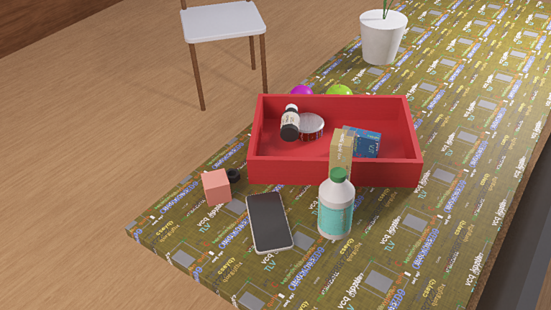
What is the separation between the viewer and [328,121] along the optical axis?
117.3 cm

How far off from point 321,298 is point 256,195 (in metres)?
0.283

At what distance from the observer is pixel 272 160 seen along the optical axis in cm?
95.7

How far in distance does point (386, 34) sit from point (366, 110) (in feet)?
0.974

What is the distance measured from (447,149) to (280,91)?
175.5cm

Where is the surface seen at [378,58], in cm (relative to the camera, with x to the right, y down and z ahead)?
(32.1, -30.0, 137.0)

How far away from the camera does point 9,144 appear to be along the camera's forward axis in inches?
96.10

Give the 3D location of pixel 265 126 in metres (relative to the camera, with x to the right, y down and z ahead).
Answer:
(-0.028, -0.076, 1.167)

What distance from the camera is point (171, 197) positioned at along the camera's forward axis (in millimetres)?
986

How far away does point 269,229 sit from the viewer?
35.20 inches

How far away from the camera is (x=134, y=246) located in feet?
6.157

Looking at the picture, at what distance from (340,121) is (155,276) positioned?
105.0cm

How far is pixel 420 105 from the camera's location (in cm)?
121.7

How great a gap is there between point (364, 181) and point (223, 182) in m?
0.312

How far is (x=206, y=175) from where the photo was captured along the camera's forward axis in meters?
0.958

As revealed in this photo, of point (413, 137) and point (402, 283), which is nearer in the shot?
point (402, 283)

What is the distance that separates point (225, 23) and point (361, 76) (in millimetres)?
1312

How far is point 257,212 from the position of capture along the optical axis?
36.65 inches

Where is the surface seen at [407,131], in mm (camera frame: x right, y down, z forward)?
(313, -54, 1038)
